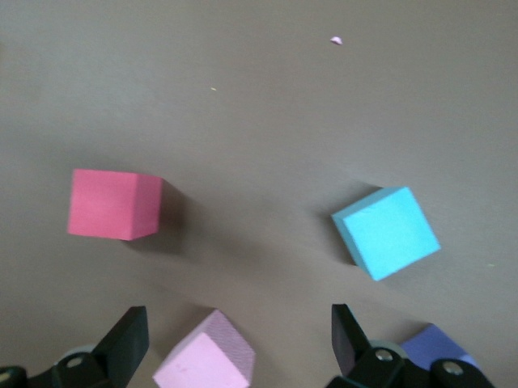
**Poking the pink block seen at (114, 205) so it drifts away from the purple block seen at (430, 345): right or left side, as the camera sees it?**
right

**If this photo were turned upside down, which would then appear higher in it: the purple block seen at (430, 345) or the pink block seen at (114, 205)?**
the purple block

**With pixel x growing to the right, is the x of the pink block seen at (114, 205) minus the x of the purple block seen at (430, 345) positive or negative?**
negative

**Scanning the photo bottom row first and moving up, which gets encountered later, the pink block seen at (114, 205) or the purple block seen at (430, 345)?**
the pink block

